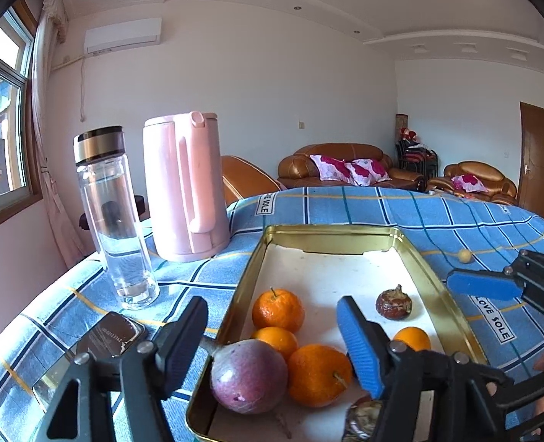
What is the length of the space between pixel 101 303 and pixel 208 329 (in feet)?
0.550

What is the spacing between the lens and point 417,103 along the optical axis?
3.358m

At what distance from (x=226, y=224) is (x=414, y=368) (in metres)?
0.370

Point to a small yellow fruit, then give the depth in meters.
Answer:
(464,255), 0.279 meters

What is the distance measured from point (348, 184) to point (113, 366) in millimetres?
2473

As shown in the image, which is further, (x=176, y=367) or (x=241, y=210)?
(x=241, y=210)

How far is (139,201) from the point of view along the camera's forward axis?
172.3 cm

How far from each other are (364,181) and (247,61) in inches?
76.08

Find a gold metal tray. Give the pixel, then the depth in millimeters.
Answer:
[432, 282], 191 millimeters

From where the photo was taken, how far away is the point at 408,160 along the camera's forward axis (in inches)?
134.10

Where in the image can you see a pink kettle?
(185, 184)

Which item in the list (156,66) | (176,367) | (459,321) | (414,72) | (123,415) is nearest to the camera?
(176,367)

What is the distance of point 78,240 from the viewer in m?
1.627

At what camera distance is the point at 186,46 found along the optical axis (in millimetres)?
1826

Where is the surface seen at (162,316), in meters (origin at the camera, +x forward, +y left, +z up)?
(0.225, 0.123, -0.105)

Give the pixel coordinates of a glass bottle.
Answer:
(113, 216)

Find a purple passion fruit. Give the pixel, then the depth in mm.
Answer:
(249,376), 105 mm

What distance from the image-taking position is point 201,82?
2.054m

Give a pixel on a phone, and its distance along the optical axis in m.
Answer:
(102, 341), 0.170 m

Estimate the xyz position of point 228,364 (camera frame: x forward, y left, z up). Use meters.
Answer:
(0.112, 0.025, -0.080)

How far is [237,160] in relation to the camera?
4.643ft

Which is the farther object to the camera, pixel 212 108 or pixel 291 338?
pixel 212 108

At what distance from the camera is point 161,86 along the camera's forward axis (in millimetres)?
1860
